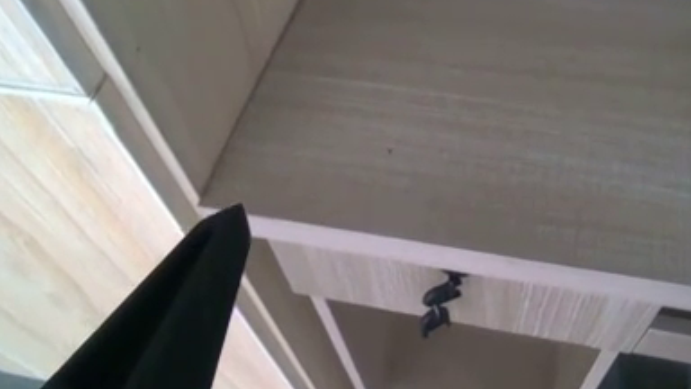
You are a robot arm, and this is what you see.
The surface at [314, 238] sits 40 cm from the camera.
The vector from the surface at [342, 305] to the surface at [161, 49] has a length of 35 cm.
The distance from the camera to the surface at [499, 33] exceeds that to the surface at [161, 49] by 12 cm.
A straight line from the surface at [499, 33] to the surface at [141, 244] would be 32 cm long.
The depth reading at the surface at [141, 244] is 44 cm.
